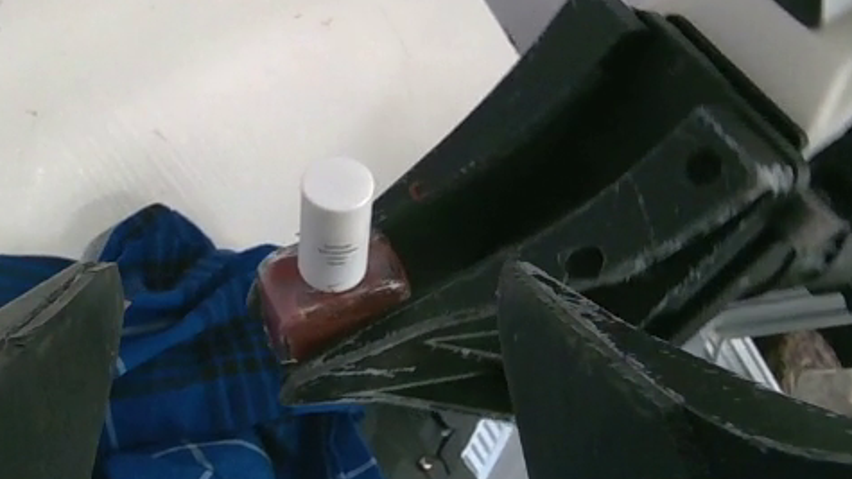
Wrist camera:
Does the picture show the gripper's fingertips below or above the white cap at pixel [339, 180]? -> below
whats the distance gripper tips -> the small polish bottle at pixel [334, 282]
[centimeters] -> 3.3 centimetres
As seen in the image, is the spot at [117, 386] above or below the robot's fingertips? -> below
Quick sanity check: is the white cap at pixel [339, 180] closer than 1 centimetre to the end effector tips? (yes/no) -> no
